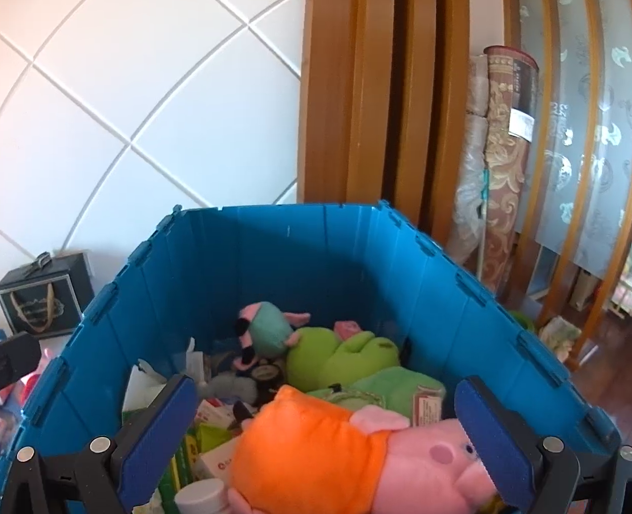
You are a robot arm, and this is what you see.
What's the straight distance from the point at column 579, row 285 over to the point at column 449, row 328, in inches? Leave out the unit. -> 108.1
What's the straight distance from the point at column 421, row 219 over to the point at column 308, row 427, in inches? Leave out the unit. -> 33.9
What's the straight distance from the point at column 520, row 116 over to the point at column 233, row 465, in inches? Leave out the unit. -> 45.8
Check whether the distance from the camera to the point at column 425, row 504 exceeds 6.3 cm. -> Yes
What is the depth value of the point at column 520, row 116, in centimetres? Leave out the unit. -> 81.1
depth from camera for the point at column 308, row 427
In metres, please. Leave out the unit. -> 0.182
